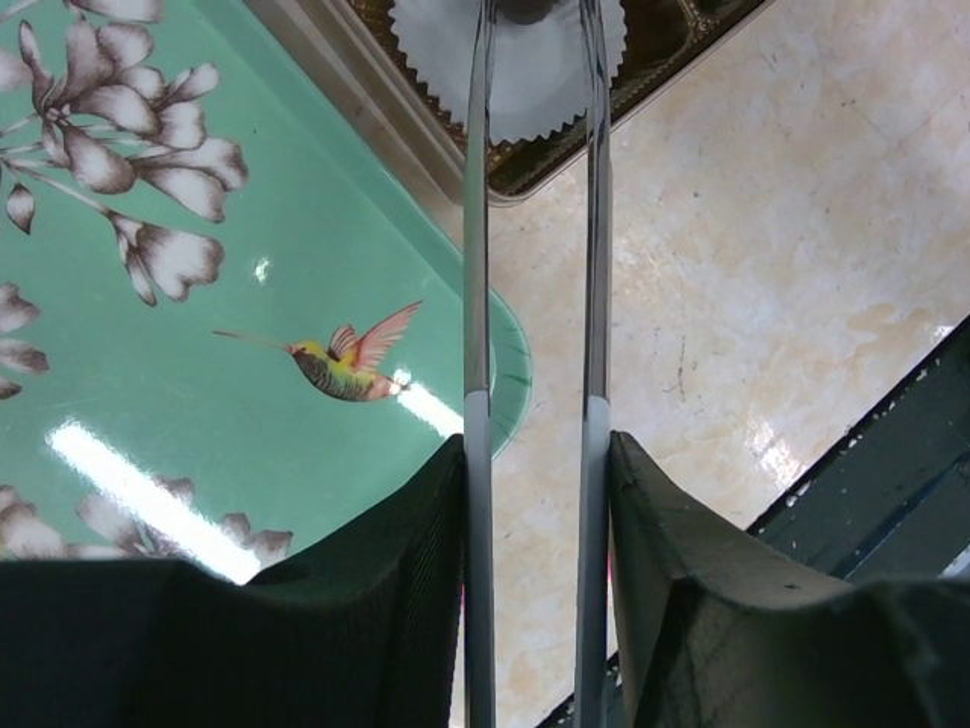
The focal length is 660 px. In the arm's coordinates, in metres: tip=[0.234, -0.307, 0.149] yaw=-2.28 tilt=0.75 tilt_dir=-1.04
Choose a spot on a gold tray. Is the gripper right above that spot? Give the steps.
Gold tray: pixel (326, 38)
Spot straight below the gripper: (448, 360)
Error right in the image ~ -0.042 m
Error up in the image ~ 0.117 m
Image right, in the arm's axes = (cos(yaw), sin(yaw)) = (cos(-2.28), sin(-2.28)) = (-0.651, -0.759)
Image up, in the arm's axes = (-sin(yaw), cos(yaw)) = (0.759, -0.651)
Move = error right * image right + error up * image up = -0.042 * (-0.651, -0.759) + 0.117 * (0.759, -0.651) = (0.116, -0.044) m
Target = tip + move = (0.234, -0.307) + (0.116, -0.044) = (0.350, -0.351) m
Length of the move = sqrt(0.116**2 + (-0.044)**2) = 0.124 m
Lined up (within 0.02 m)? 0.124 >= 0.02, so no
